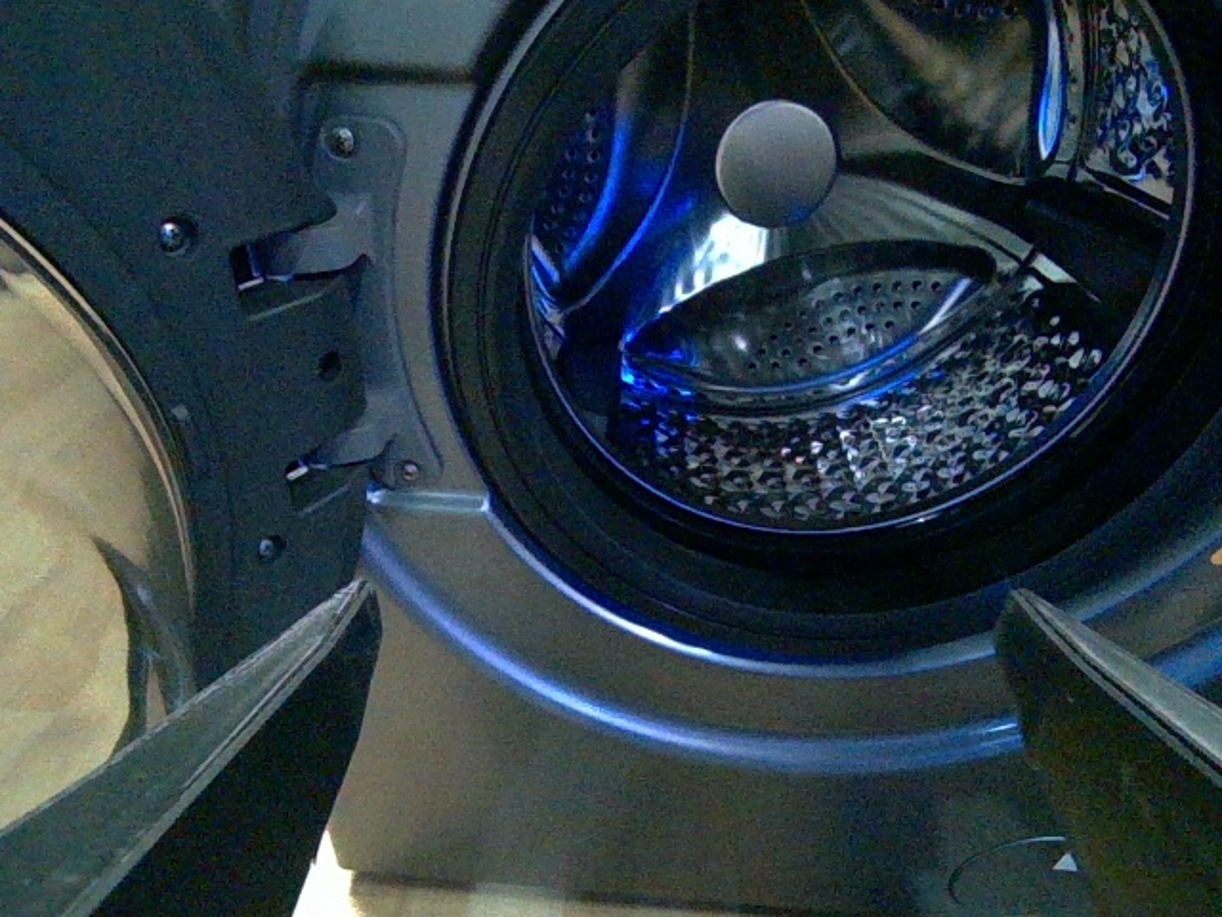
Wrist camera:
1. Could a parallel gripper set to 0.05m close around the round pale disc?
no
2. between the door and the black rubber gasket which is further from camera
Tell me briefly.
Looks like the black rubber gasket.
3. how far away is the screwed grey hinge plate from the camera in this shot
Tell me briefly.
Around 0.332m.
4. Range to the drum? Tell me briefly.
Maybe 0.604m.
